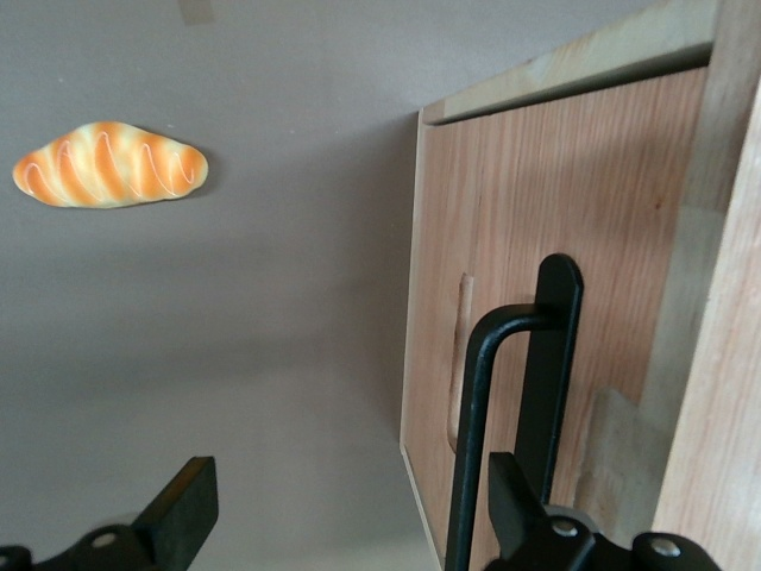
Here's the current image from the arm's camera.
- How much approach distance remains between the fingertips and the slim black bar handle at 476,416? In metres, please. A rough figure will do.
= 0.03
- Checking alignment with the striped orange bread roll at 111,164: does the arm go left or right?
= left
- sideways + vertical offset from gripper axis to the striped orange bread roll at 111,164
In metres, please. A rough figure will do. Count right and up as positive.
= [-0.19, 0.12]
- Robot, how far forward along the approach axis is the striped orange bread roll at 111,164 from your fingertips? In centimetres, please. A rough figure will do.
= 20
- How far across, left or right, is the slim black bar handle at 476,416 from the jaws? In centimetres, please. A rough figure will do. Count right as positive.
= 5
